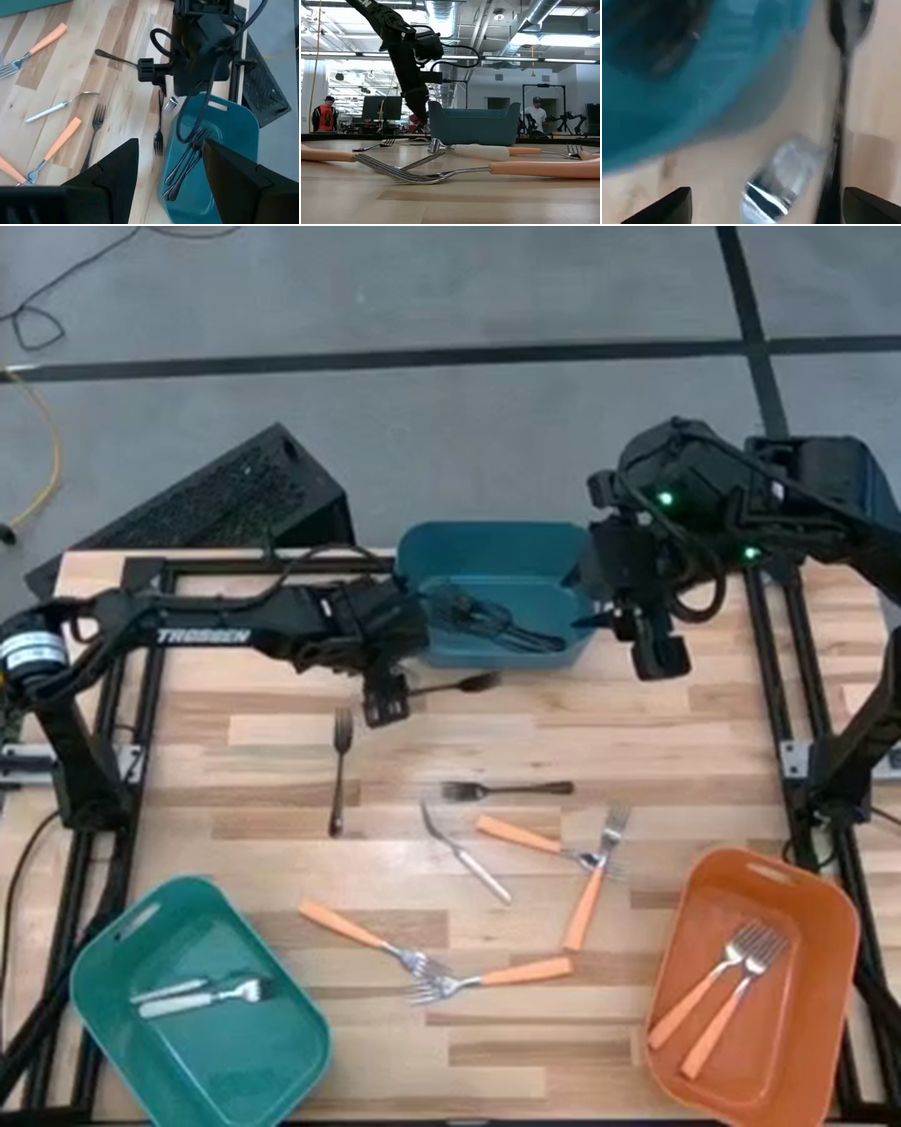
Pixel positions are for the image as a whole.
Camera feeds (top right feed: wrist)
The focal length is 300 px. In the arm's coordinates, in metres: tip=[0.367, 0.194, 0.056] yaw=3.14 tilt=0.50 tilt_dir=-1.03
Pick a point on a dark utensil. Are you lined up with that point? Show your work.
Dark utensil: at (837, 126)
Where the gripper would land: (787, 191)
Offset right in the image: about 0.027 m
Offset up in the image: about 0.034 m
Image right, in the arm's axes = (cos(yaw), sin(yaw)) = (cos(3.14), sin(3.14)) = (-1.000, 0.002)
Image up, in the arm's axes = (-sin(yaw), cos(yaw)) = (-0.002, -1.000)
Move = offset right * image right + offset up * image up = 0.027 * (-1.000, 0.002) + 0.034 * (-0.002, -1.000) = (-0.027, -0.034) m
Target = tip + move = (0.367, 0.194) + (-0.027, -0.034) = (0.340, 0.160) m
Length of the move = sqrt((-0.027)^2 + (-0.034)^2) = 0.043 m
Lined up (within 0.02 m)? 0.043 >= 0.02, so no
